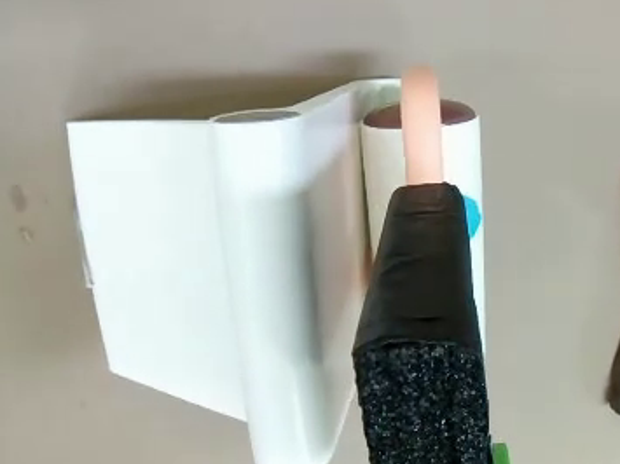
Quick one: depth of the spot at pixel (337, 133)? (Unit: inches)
6.9 in.
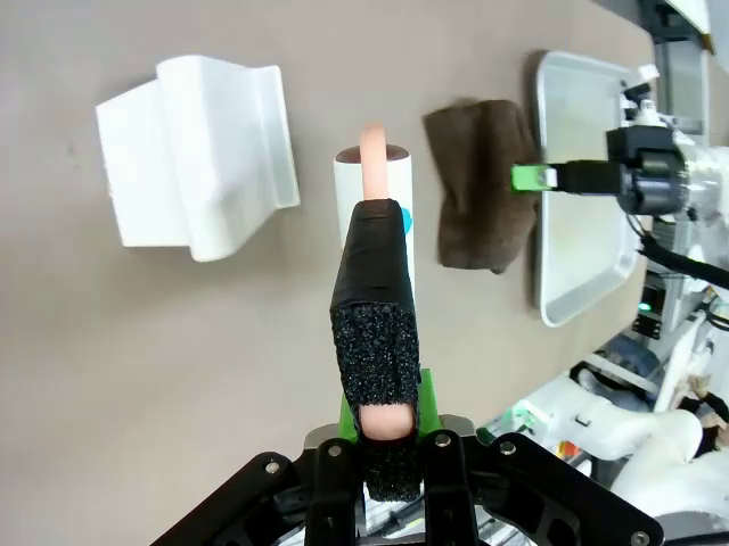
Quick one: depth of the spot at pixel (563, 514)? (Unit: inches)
3.2 in.
